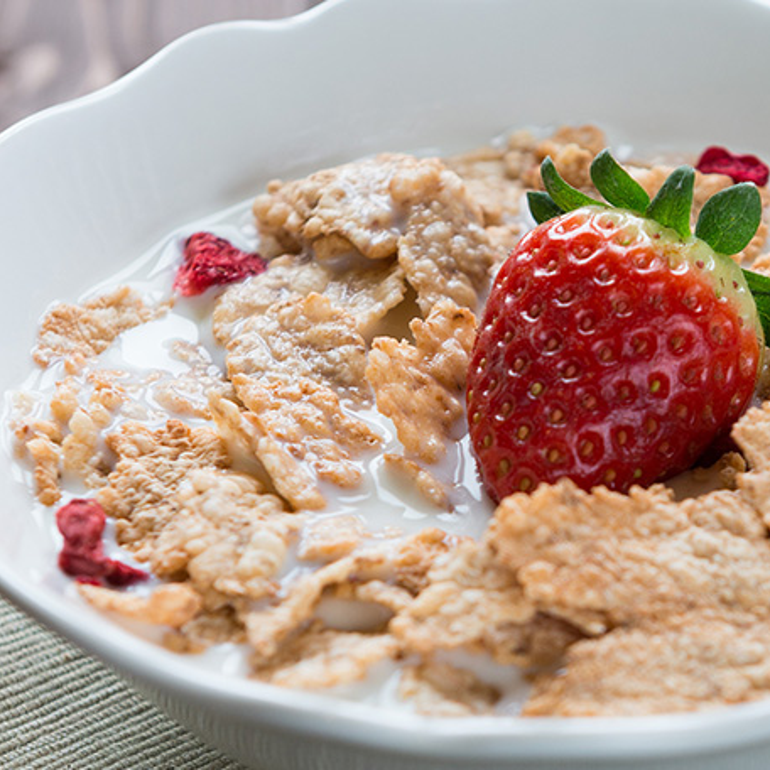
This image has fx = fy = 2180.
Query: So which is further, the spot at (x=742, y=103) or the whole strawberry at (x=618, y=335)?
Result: spot at (x=742, y=103)
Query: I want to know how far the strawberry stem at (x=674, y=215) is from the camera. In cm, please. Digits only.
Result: 25.2
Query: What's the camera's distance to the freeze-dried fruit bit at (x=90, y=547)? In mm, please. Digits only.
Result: 248
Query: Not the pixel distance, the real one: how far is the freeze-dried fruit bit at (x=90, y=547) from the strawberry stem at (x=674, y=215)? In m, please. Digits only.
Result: 0.077
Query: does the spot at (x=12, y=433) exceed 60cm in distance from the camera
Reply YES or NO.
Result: NO.
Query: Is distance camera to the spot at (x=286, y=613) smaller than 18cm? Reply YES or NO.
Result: NO.
